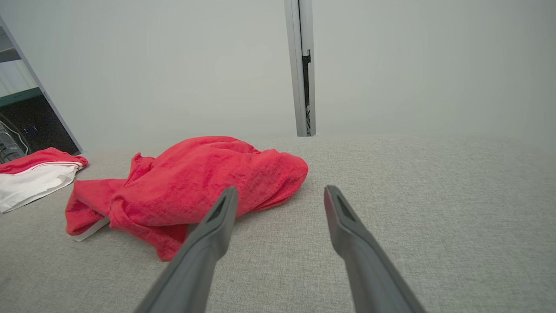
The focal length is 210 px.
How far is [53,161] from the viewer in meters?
0.412

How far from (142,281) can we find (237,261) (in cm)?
8.8

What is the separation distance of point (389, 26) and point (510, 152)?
0.385 meters

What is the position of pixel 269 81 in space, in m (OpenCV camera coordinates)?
(-0.020, -0.225, 0.644)

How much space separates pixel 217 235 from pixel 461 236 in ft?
0.750

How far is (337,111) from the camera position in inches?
25.89

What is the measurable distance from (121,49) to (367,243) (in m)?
0.867

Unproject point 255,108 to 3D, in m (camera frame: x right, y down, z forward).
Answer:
(-0.066, -0.155, 0.694)

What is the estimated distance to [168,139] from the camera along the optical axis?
0.808 meters

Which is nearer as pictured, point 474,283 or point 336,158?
point 474,283

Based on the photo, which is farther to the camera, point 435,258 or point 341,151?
point 341,151

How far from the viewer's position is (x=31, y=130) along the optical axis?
130.2 centimetres

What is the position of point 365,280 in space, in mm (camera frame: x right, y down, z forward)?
(26, 36, 62)

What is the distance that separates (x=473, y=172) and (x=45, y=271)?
0.516 metres

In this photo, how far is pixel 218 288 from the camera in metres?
0.179

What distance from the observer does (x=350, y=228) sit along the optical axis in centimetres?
7.8

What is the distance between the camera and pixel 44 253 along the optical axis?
24.0cm

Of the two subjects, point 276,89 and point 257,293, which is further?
point 276,89

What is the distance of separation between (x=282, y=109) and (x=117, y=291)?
0.584 meters

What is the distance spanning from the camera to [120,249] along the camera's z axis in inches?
8.97

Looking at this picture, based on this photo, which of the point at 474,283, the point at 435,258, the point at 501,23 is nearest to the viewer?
the point at 474,283

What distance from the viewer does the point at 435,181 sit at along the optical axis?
264mm

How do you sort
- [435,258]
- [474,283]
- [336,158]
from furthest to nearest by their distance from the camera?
1. [336,158]
2. [435,258]
3. [474,283]
